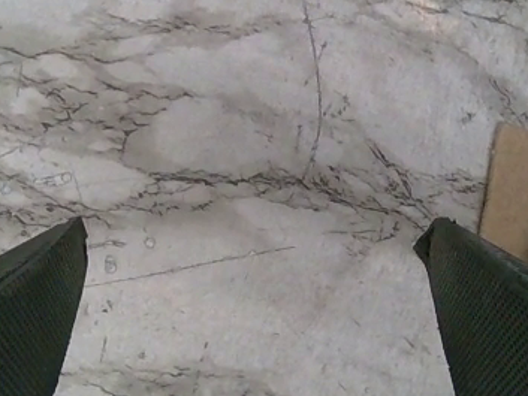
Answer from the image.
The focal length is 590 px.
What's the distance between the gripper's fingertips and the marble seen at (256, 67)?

approx 21.1 cm

